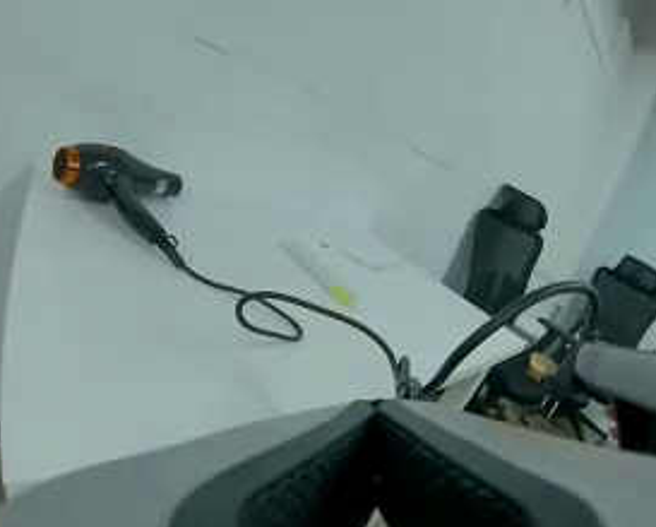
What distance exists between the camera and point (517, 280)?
1710mm

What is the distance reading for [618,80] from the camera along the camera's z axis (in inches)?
75.44

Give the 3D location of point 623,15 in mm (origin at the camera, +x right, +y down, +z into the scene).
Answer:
(1913, -1618, 1572)

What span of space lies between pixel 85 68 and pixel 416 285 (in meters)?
0.823

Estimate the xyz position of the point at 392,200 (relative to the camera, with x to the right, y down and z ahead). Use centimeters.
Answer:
(21.5, -20.9, 118.4)

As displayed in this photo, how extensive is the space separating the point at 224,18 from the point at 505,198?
1470mm

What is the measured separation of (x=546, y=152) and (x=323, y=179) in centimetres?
146.3

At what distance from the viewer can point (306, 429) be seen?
95mm

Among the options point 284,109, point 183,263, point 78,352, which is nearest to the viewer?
point 78,352

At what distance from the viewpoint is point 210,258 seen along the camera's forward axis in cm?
55.3

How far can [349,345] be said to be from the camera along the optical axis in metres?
0.492

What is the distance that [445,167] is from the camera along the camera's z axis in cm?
126.0

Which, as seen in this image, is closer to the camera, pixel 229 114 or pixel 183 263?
pixel 183 263

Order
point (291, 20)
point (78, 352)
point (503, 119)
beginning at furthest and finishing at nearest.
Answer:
point (503, 119) > point (291, 20) > point (78, 352)

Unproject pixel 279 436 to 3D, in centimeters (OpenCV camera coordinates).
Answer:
(-1.3, 4.5, 9.1)

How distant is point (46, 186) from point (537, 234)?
193.9 centimetres

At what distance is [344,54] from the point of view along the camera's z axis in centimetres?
80.5

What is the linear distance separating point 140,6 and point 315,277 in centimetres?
58.9

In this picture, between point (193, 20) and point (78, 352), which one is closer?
point (78, 352)

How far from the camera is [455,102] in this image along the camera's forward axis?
3.641ft

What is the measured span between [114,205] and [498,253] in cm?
160.1

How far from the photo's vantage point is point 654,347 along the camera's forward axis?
1.824m

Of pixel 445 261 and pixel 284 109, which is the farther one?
pixel 445 261
